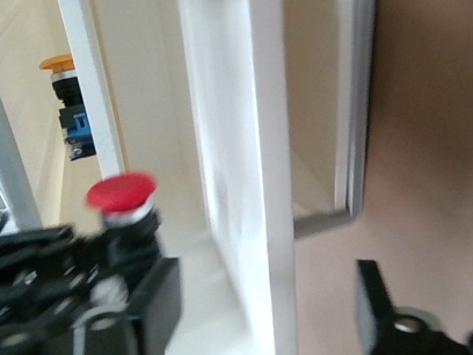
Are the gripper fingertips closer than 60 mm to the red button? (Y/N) N
